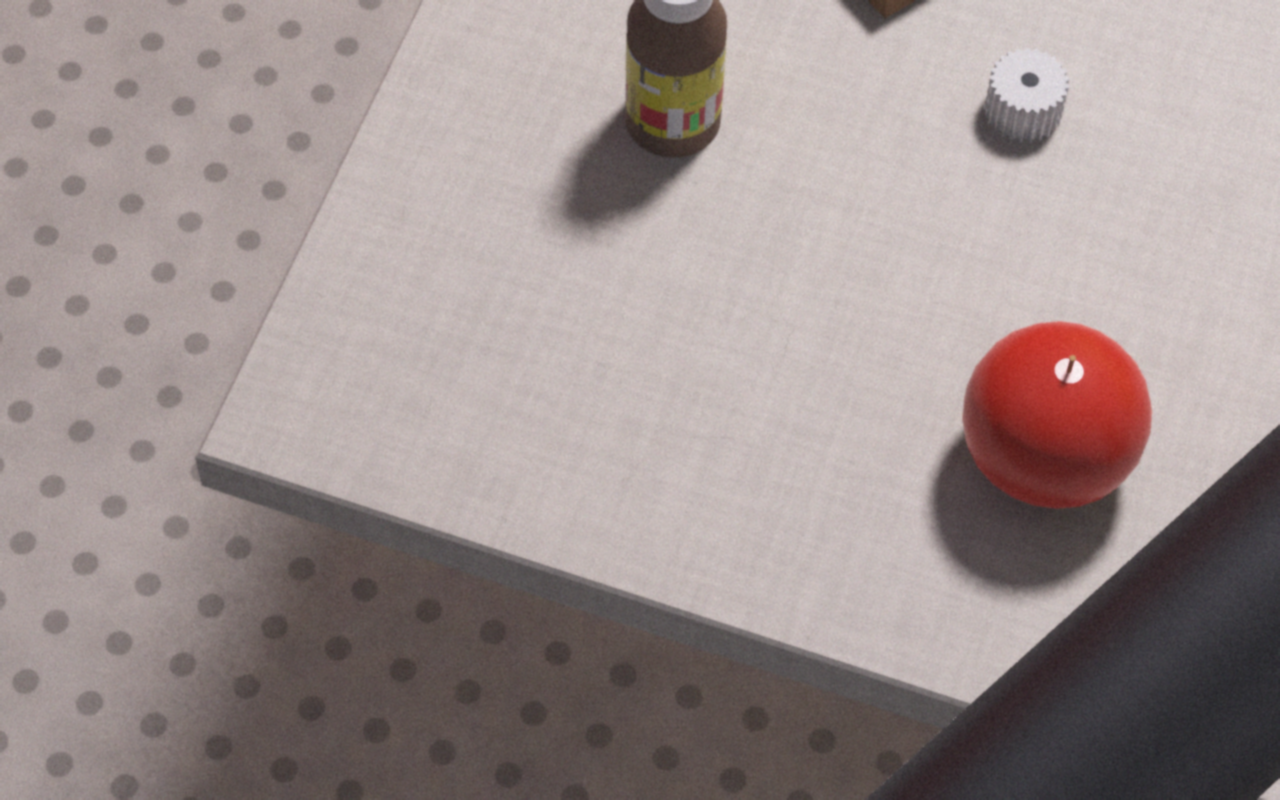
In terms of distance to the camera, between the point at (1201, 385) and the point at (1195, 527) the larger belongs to the point at (1201, 385).
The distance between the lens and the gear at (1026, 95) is 1300 mm.
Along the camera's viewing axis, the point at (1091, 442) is 1167 mm out.
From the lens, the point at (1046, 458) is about 1169 mm away.
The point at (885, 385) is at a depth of 1251 mm.
